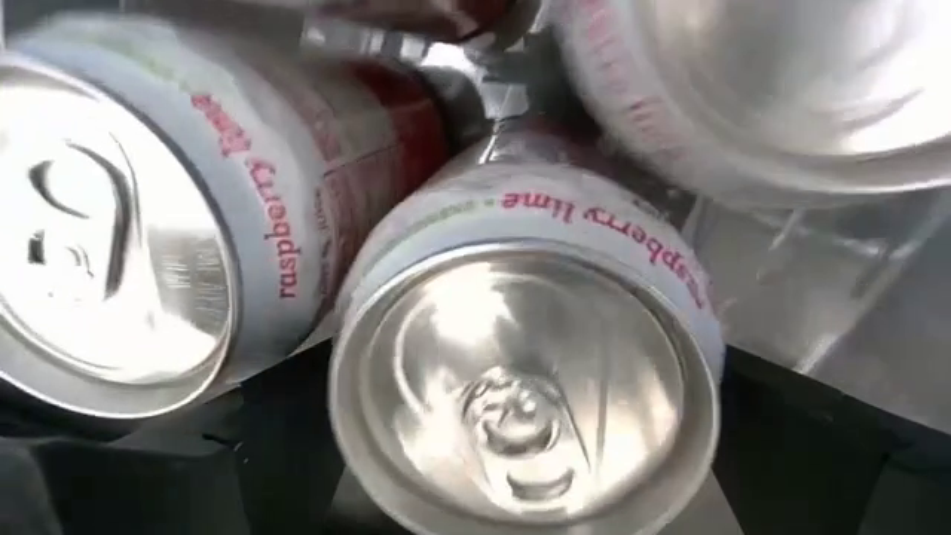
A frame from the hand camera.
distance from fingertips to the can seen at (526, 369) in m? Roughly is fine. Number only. 0.04
